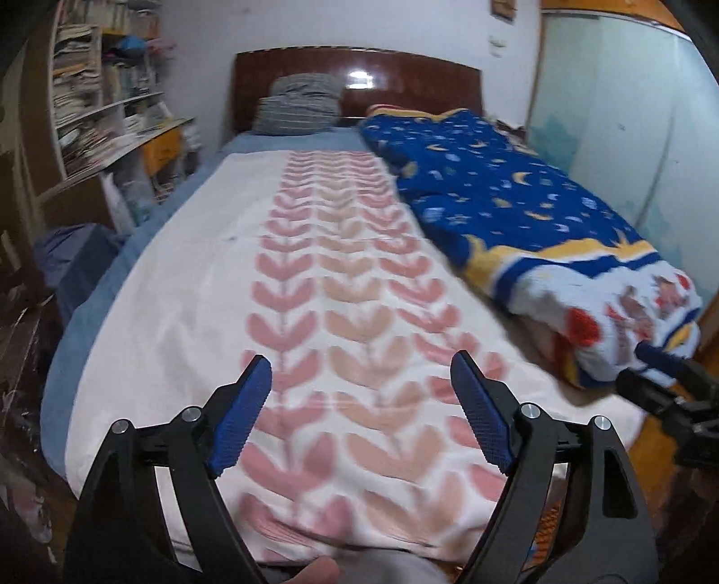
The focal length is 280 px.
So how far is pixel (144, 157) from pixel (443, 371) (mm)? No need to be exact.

1464

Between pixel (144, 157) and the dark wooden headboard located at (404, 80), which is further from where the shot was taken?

dark wooden headboard located at (404, 80)

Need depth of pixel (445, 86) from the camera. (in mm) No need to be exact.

1527

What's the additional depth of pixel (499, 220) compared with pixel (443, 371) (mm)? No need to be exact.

197

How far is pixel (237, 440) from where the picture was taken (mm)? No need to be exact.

72

